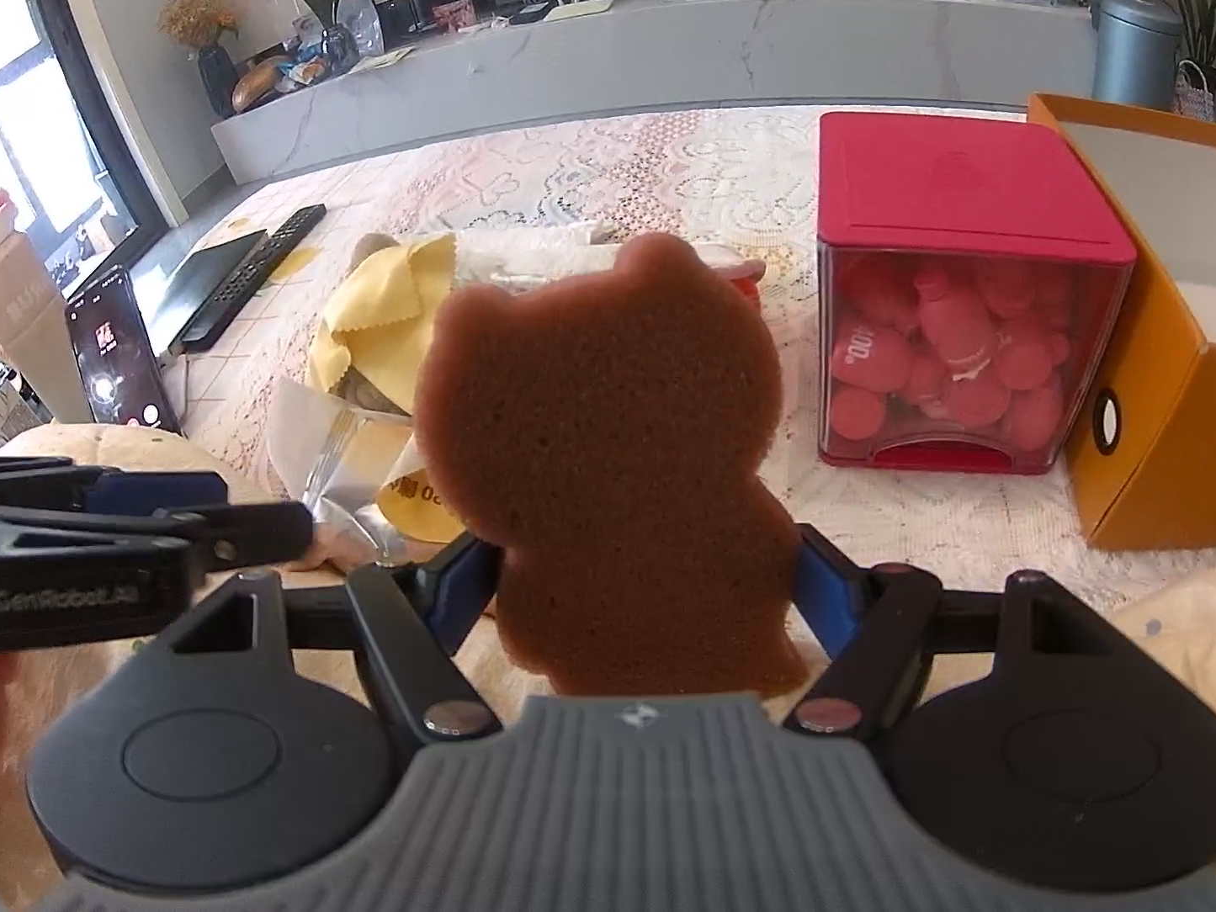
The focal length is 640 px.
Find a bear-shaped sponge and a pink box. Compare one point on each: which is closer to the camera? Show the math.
Bear-shaped sponge: pixel (596, 420), depth ~ 10.5 cm
Pink box: pixel (974, 260), depth ~ 19.7 cm
Compare the depths: 10.5 < 19.7
Closer: bear-shaped sponge
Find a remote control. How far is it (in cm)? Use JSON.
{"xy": [236, 290], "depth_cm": 50.2}
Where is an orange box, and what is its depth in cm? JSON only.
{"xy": [1185, 450], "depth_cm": 16.3}
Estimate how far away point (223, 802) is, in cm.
3.7
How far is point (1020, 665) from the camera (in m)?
0.061
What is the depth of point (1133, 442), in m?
0.182
